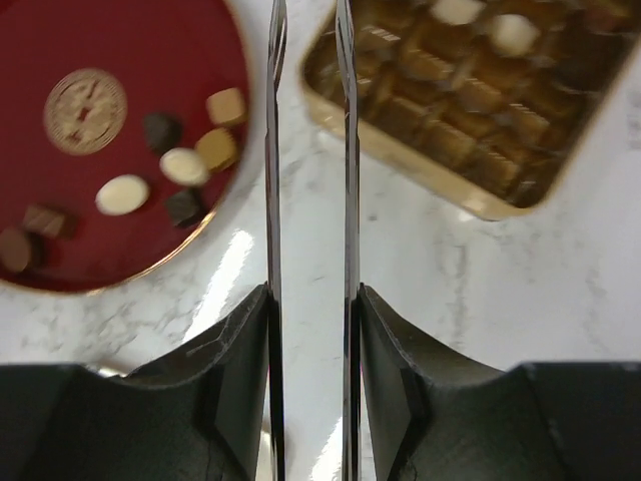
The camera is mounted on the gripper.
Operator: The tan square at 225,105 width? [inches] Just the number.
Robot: 1.1
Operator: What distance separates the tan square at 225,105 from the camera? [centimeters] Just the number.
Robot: 30.3
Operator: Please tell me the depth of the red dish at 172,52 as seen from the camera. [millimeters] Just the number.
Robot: 320
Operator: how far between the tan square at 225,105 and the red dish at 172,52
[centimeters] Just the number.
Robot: 7.2
